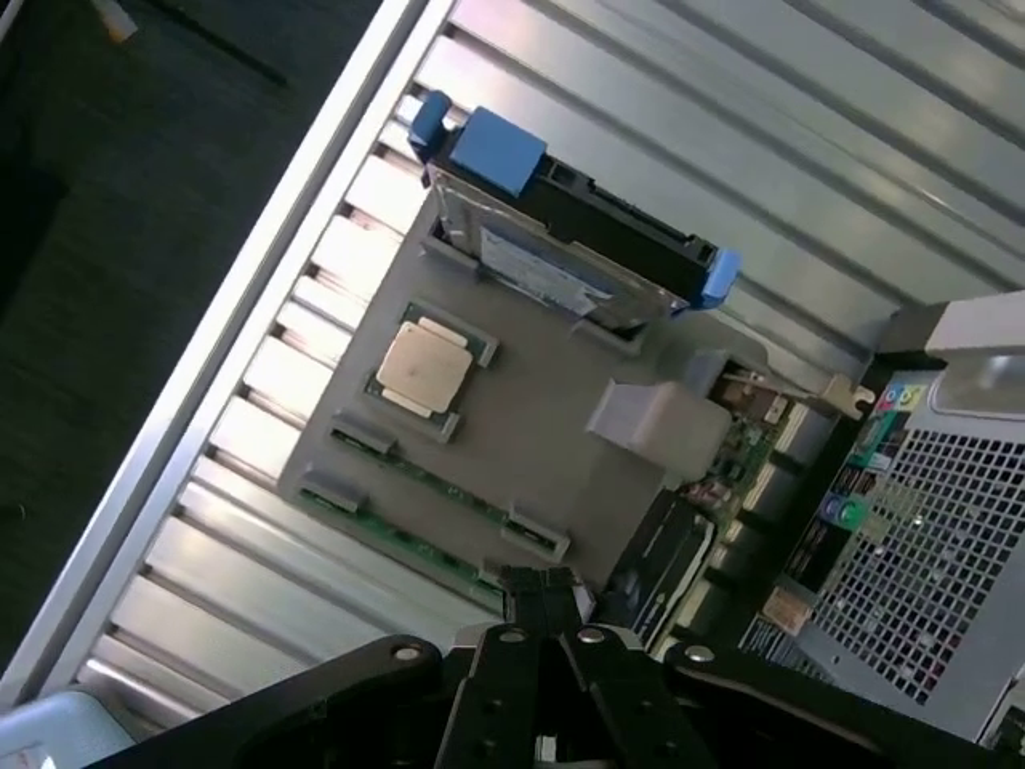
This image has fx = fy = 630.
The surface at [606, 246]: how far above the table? It's 0.16 m up.
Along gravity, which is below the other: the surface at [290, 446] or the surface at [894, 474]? It's the surface at [290, 446].
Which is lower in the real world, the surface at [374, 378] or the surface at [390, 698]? The surface at [374, 378] is lower.
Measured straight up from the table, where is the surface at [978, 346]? Its height is 0.09 m.
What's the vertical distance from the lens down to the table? It's 0.37 m up.
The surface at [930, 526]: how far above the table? Its height is 0.10 m.
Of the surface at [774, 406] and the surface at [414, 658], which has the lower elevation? The surface at [774, 406] is lower.
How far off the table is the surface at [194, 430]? Its height is 0.00 m.
